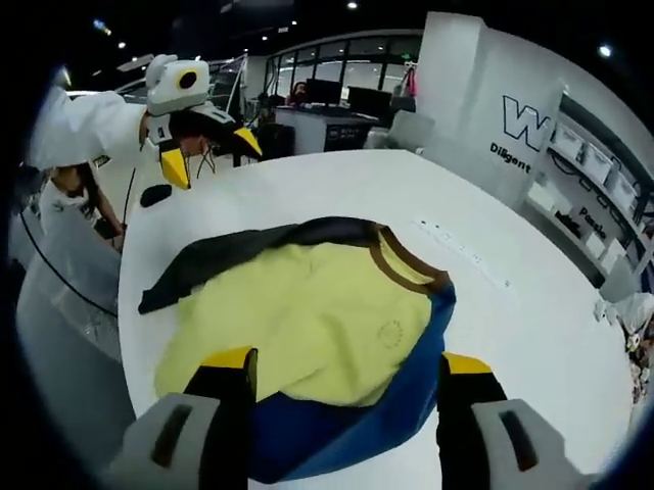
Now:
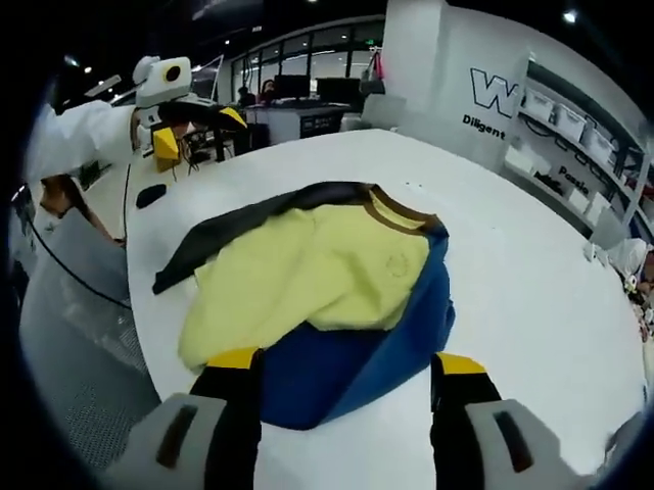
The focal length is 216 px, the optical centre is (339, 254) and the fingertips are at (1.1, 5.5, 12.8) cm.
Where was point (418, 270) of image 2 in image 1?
[412, 342]
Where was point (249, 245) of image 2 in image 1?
[238, 281]
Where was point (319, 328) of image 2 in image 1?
[294, 397]
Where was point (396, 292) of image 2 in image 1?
[382, 368]
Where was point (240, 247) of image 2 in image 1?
[227, 282]
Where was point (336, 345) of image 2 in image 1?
[309, 414]
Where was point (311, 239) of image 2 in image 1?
[304, 284]
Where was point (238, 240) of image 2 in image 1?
[226, 274]
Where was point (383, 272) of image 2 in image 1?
[373, 340]
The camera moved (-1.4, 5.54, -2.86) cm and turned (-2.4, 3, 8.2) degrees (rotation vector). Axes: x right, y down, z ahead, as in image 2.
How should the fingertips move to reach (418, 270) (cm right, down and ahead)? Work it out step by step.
Match in image 1: (412, 342)
Lens distortion: too large to triangulate
Depth ≈ 26.4 cm
Right of the camera ≈ 10.2 cm
Down from the camera ≈ 2.0 cm
Offset = (right, down, depth) - fingertips = (10.2, 2.0, 26.4) - (1.1, 5.5, 12.8) = (9.1, -3.5, 13.6) cm
Between the fingers? no
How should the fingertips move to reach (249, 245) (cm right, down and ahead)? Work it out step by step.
Match in image 1: (238, 281)
Lens distortion: too large to triangulate
Depth ≈ 27.1 cm
Right of the camera ≈ -11.9 cm
Down from the camera ≈ -1.2 cm
Offset = (right, down, depth) - fingertips = (-11.9, -1.2, 27.1) - (1.1, 5.5, 12.8) = (-13.0, -6.7, 14.3) cm
Between the fingers? no
